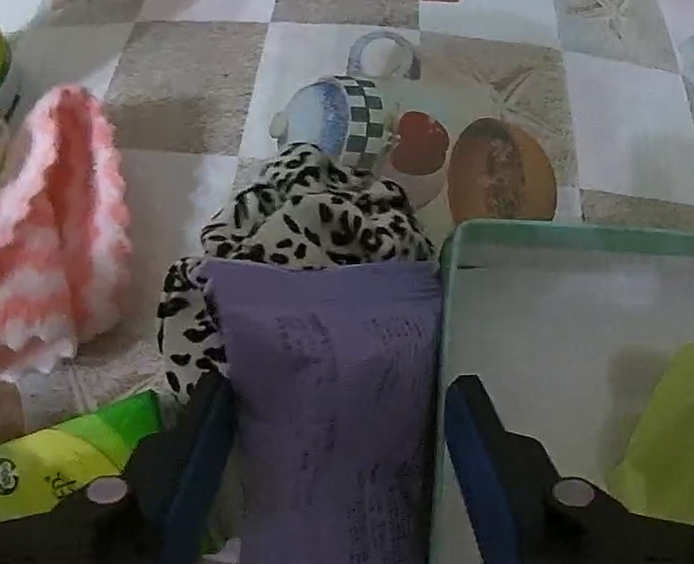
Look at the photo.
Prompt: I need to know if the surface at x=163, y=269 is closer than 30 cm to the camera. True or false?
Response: True

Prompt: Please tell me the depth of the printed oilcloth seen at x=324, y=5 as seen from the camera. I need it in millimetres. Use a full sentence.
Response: Measured from the camera, the printed oilcloth seen at x=324, y=5 is 213 mm away.

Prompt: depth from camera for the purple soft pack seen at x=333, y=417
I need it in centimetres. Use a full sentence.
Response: The purple soft pack seen at x=333, y=417 appears at a camera distance of 12.0 cm.

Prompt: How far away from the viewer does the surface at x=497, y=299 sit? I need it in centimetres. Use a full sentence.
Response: In camera coordinates, the surface at x=497, y=299 has a depth of 16.7 cm.

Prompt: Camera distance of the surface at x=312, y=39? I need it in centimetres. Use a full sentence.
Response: The range from the camera to the surface at x=312, y=39 is 20.7 cm.

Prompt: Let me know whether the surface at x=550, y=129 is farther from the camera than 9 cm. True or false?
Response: True

